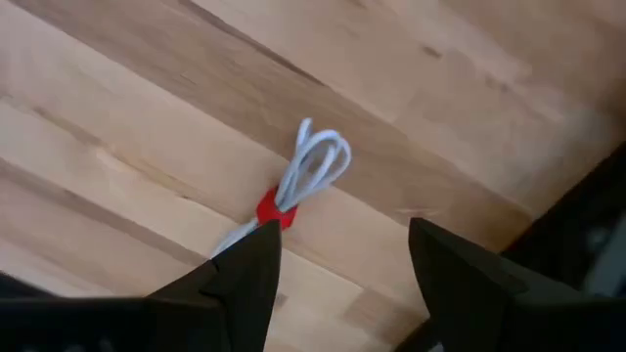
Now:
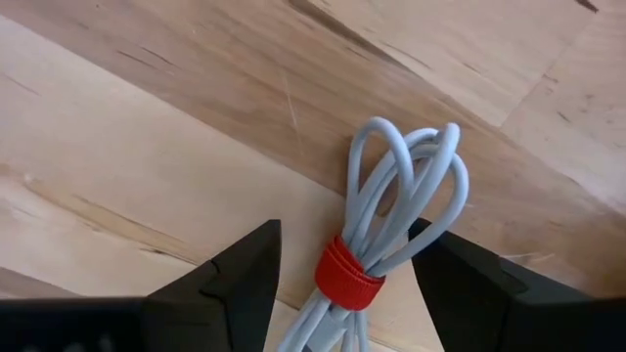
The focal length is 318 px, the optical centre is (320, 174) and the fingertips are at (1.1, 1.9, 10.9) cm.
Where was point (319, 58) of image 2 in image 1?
[282, 83]
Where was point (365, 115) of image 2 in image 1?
[307, 115]
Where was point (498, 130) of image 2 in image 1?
[390, 125]
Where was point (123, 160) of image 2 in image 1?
[169, 139]
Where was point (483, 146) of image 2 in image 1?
[382, 134]
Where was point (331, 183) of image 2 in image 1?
[286, 153]
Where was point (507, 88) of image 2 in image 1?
[392, 102]
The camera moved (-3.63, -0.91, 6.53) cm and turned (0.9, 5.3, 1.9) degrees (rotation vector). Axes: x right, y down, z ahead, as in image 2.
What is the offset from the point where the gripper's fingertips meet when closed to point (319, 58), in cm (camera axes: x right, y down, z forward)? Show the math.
Same point in image 1: (282, 83)
Lens distortion: small
Corrected for the turn = (282, 83) rotated by (-0.9, -5.3, -1.9) degrees = (249, 89)
Parallax in x = 249 - 319 = -70 px
Pixels from centre = 249 - 320 = -71 px
Depth = (focal length * move right - pixels from centre * move ahead) / parallax = (318 * (-3.63) - (-71) * 6.53) / (-70) = (-1154.34 - (-463.63)) / (-70) = -690.71 / (-70) = 9.9 cm
Right of the camera = (x - centre x) * depth / focal length = (319 - 320) * 9.9 / 318 = 0.0 cm
Down from the camera = (y - centre y) * depth / focal length = (58 - 174) * 9.9 / 318 = -3.6 cm
From the fingertips = (right, down, depth) - fingertips = (0.0, -3.6, 9.9) - (1.1, 1.9, 10.9) = (-1.1, -5.5, -1.0) cm
Between the fingers? no
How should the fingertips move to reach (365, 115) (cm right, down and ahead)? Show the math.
Same point in image 1: (307, 115)
Lens distortion: small
Corrected for the turn = (307, 115) rotated by (-0.9, -5.3, -1.9) degrees = (276, 121)
Parallax in x = 276 - 365 = -89 px
Pixels from centre = 276 - 320 = -44 px
Depth = (focal length * move right - pixels from centre * move ahead) / parallax = (318 * (-3.63) - (-44) * 6.53) / (-89) = (-1154.34 - (-287.32)) / (-89) = -867.02 / (-89) = 9.7 cm
Right of the camera = (x - centre x) * depth / focal length = (365 - 320) * 9.7 / 318 = 1.4 cm
Down from the camera = (y - centre y) * depth / focal length = (115 - 174) * 9.7 / 318 = -1.8 cm
From the fingertips = (right, down, depth) - fingertips = (1.4, -1.8, 9.7) - (1.1, 1.9, 10.9) = (0.3, -3.7, -1.2) cm
Between the fingers? no
